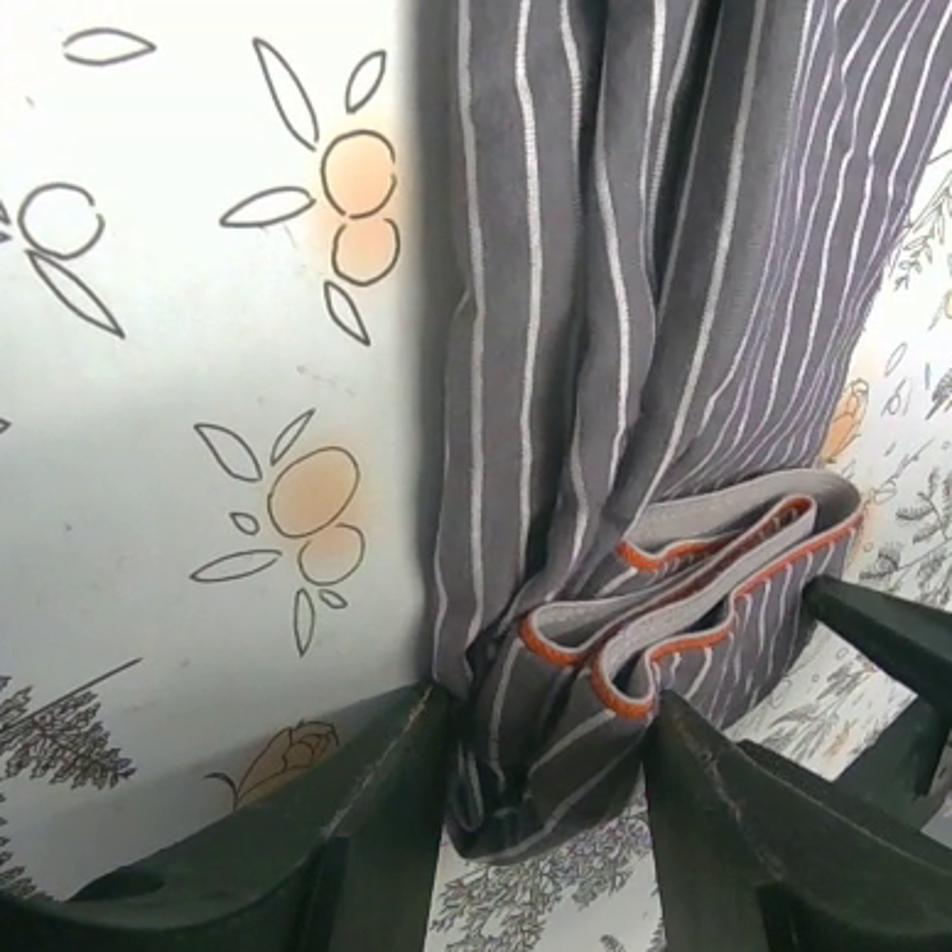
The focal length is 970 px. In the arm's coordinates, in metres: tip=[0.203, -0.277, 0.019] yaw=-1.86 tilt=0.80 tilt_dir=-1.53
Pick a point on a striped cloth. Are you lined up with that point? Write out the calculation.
Striped cloth: at (690, 165)
Spot straight below the gripper: (538, 706)
Gap right in the image ≈ 0.029 m
Gap up in the image ≈ 0.075 m
Image right, in the arm's axes = (cos(yaw), sin(yaw)) = (cos(-1.86), sin(-1.86)) = (-0.285, -0.958)
Image up, in the arm's axes = (-sin(yaw), cos(yaw)) = (0.958, -0.285)
Move = gap right × image right + gap up × image up = 0.029 × (-0.285, -0.958) + 0.075 × (0.958, -0.285) = (0.064, -0.049) m
Goal = tip + move = (0.203, -0.277) + (0.064, -0.049) = (0.267, -0.326) m
Distance to move = √(0.064² + (-0.049)²) = 0.081 m
Lined up (within 0.02 m)? 0.081 ≥ 0.02, so no
